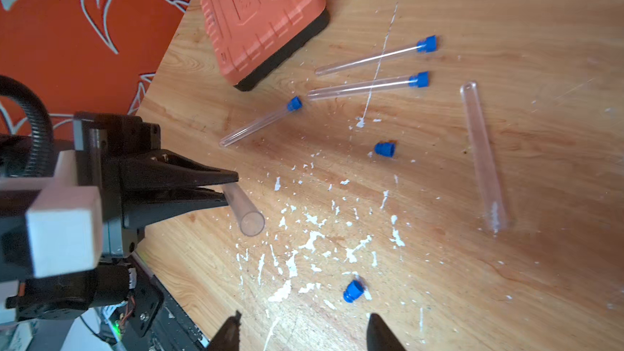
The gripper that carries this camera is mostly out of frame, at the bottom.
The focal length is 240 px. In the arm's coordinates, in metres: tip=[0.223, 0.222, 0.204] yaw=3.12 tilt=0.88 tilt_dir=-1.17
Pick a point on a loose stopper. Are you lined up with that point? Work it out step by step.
Loose stopper: pixel (352, 291)
Going straight down, the gripper lands at: (384, 296)
Offset right in the image ≈ -0.031 m
Offset up in the image ≈ 0.005 m
Image right, in the arm's axes = (cos(yaw), sin(yaw)) = (cos(3.12), sin(3.12)) = (-1.000, 0.022)
Image up, in the arm's axes = (-sin(yaw), cos(yaw)) = (-0.022, -1.000)
Move = offset right · image right + offset up · image up = -0.031 · (-1.000, 0.022) + 0.005 · (-0.022, -1.000) = (0.031, -0.006) m
Goal = tip + move = (0.223, 0.222) + (0.031, -0.006) = (0.254, 0.216) m
Length of the move = √(0.031² + (-0.006)²) = 0.032 m
Lined up (within 0.02 m)? 0.032 ≥ 0.02, so no
